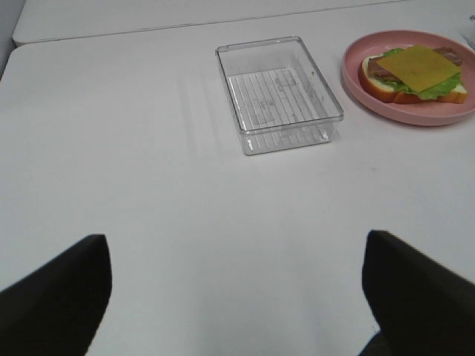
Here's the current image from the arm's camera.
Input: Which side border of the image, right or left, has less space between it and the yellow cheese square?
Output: Right
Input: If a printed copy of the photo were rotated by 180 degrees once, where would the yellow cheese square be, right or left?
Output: Left
